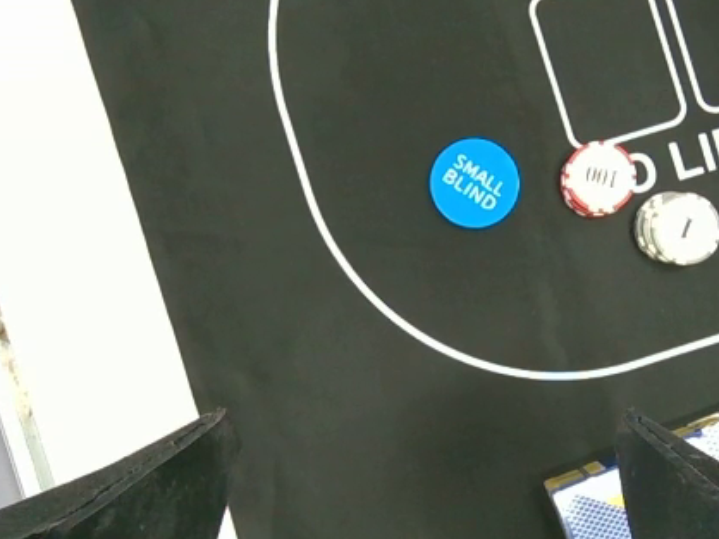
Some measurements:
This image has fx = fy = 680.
On which side of the white chip at (x=599, y=171), left or right as the camera sees it, should a brace go so it doesn't tip when the gripper pushes it sideways?
a) right
b) left
a)

To list the blue button at (x=473, y=176) ahead of the white chip at (x=599, y=171) when naming things across the image from one edge to the other, which edge, left or right, do you begin at?
a) right
b) left
b)

Which way, left or right, is the wrong direction to pan the camera to centre the blue button at (x=473, y=176)?
a) left
b) right
a)

